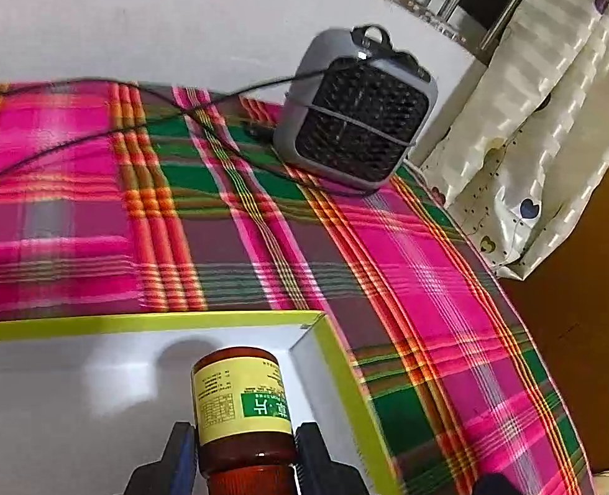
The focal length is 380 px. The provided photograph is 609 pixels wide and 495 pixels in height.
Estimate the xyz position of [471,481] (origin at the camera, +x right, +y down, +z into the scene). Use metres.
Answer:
(0.108, 0.131, 0.183)

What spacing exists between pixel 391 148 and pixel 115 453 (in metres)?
0.307

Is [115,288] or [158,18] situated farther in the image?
[158,18]

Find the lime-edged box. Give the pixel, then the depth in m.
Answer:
(2, 329), 0.101 m

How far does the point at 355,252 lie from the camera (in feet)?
0.919

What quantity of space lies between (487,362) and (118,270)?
27.1 centimetres

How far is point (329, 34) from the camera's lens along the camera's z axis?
0.886 feet

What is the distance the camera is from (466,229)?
0.768 meters

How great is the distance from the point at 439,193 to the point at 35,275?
72.2cm

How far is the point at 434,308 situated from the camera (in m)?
0.282

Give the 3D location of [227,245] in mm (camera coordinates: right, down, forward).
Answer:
(-46, -2, 227)

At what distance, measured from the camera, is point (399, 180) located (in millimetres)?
443

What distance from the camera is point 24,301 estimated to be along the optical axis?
14.2 centimetres

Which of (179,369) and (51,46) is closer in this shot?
(179,369)

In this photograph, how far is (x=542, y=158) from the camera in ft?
2.039

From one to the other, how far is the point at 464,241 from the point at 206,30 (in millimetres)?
425

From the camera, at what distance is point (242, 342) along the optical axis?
0.530ft

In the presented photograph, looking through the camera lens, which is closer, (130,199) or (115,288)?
(115,288)
